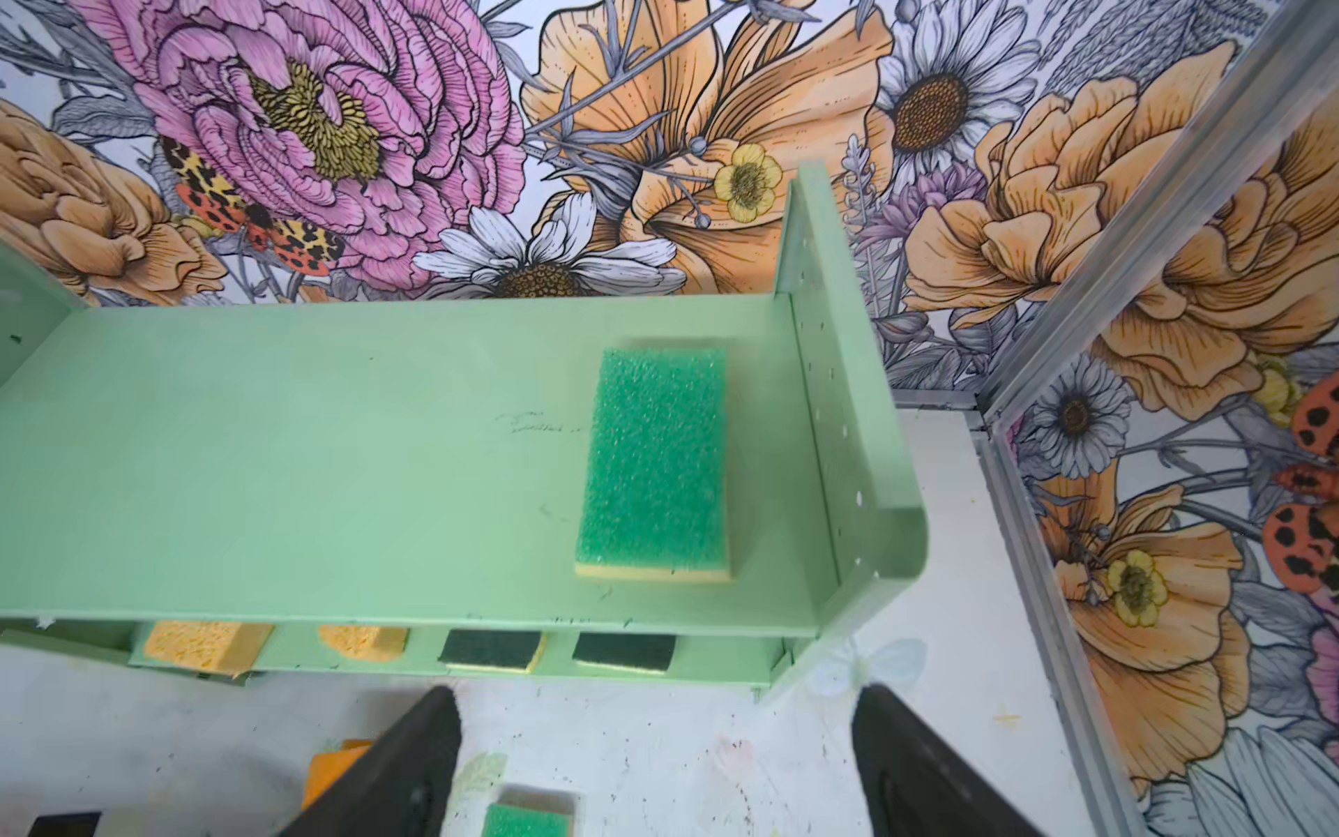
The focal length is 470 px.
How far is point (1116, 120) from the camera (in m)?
0.362
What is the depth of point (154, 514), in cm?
24.5
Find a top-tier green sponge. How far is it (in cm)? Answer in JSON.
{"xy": [653, 521], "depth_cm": 20.4}
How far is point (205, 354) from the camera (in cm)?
30.4
